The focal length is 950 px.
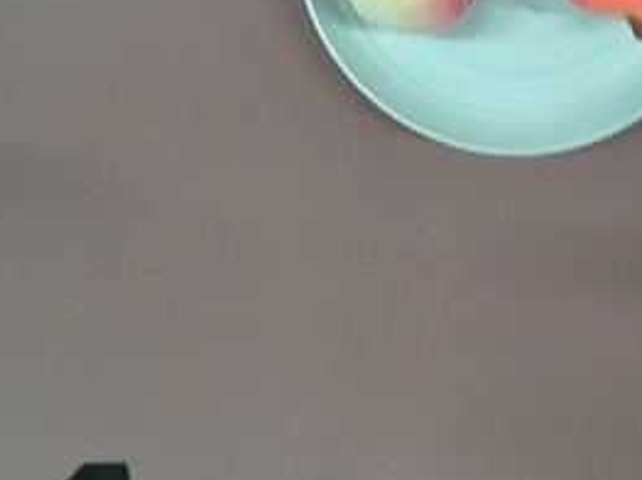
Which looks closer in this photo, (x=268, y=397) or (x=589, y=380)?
(x=589, y=380)

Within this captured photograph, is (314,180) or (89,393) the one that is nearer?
(314,180)

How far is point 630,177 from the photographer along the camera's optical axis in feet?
1.694

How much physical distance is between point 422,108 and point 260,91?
0.092m

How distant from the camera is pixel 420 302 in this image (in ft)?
1.858

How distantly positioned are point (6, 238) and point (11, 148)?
0.056 meters

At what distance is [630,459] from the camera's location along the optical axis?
0.585 meters

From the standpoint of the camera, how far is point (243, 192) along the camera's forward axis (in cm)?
55.8

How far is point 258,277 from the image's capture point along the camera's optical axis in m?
0.577

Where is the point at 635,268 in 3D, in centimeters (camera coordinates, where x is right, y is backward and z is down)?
(18.3, -53.6, 1.7)

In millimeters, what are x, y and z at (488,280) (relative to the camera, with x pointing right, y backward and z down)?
(99, -554, 24)

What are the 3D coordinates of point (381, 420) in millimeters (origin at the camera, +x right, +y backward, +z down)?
(39, -601, 110)

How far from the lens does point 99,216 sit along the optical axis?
57.8 cm

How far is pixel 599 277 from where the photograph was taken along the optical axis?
54.2cm

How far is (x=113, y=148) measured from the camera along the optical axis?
560 mm

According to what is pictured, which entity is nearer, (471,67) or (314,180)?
(471,67)

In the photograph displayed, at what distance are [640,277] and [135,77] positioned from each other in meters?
0.309

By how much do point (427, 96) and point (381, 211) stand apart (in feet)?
0.256

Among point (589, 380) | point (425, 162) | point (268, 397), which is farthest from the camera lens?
point (268, 397)

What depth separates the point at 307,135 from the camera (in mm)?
539

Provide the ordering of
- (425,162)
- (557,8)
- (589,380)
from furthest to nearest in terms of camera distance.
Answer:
1. (589,380)
2. (425,162)
3. (557,8)

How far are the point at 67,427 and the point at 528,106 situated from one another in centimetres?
35.3
